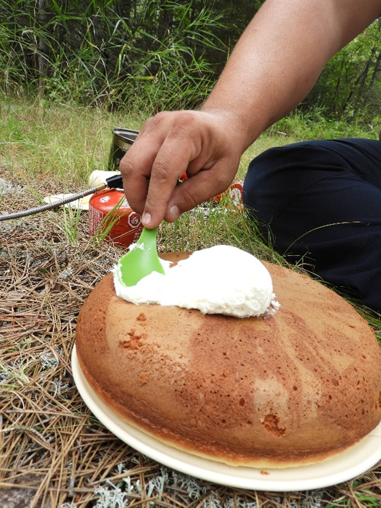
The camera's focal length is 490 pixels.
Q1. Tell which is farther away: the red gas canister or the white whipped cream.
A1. red gas canister

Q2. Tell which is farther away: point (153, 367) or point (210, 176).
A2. point (210, 176)

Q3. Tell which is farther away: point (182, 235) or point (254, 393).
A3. point (182, 235)

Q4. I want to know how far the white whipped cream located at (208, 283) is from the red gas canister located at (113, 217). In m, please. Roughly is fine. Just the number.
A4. 0.25

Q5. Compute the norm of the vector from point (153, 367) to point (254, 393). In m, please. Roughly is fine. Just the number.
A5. 0.08

